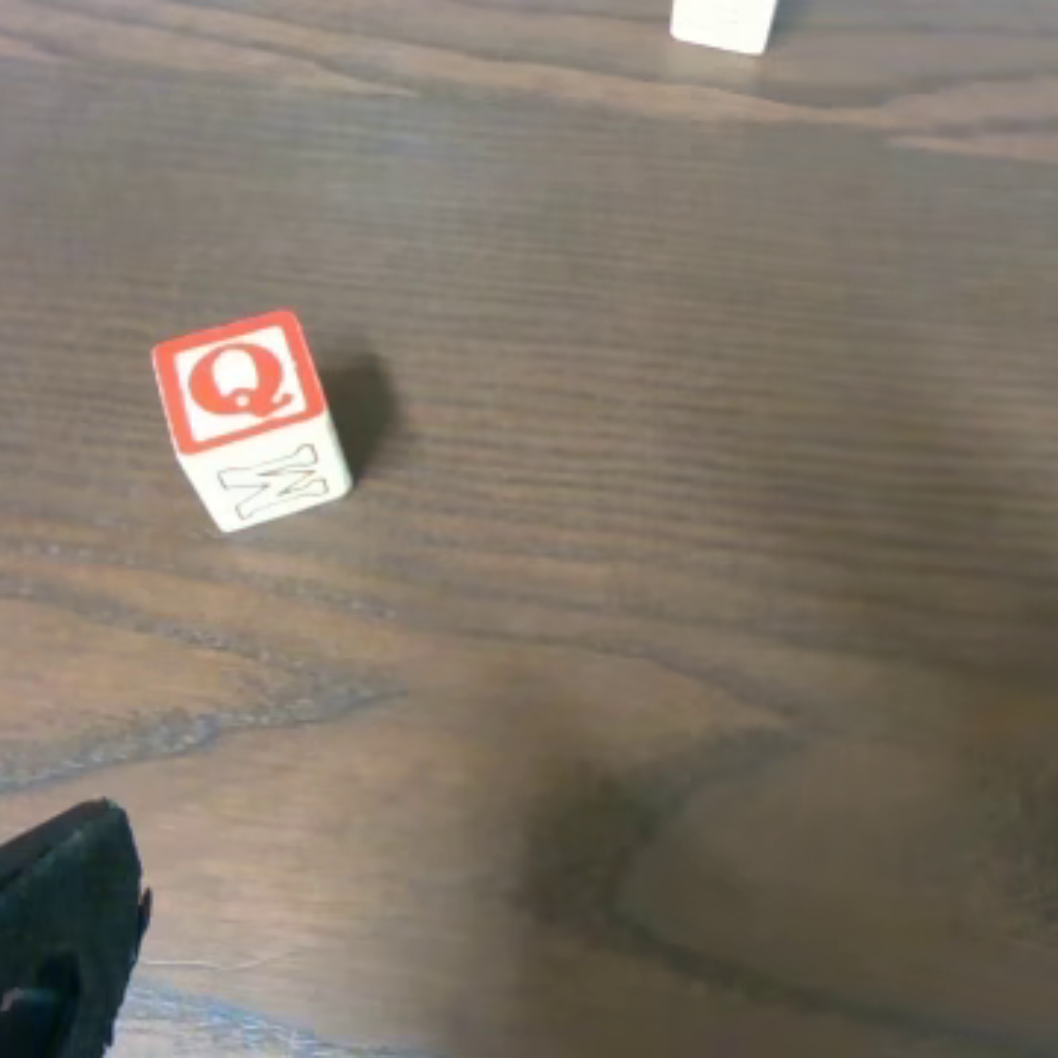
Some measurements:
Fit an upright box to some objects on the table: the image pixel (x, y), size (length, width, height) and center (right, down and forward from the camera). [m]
1. white letter block: [251, 427]; [0.032, 0.030, 0.030]; [-0.057, -0.020, 0.206] m

